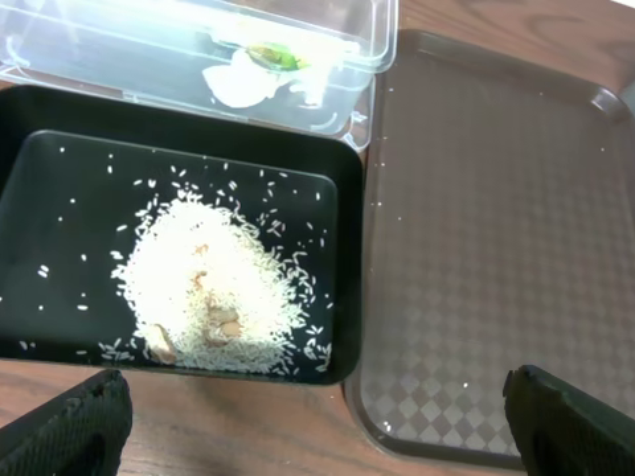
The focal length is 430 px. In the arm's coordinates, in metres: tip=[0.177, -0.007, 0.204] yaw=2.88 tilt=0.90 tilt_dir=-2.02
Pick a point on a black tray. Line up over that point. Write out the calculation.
Black tray: at (35, 206)
Where the gripper would land: (238, 416)
Gap right in the picture ≈ -0.159 m
Gap up in the picture ≈ 0.137 m
Picture right, in the arm's axes = (cos(yaw), sin(yaw)) = (cos(2.88), sin(2.88)) = (-0.966, 0.259)
Picture up, in the arm's axes = (-sin(yaw), cos(yaw)) = (-0.259, -0.966)
Move = gap right × picture right + gap up × picture up = -0.159 × (-0.966, 0.259) + 0.137 × (-0.259, -0.966) = (0.118, -0.174) m
Goal = tip + move = (0.177, -0.007) + (0.118, -0.174) = (0.295, -0.181) m
Distance to move = √(0.118² + (-0.174)²) = 0.210 m
Lined up before the move (within 0.02 m)? 0.210 ≥ 0.02, so no
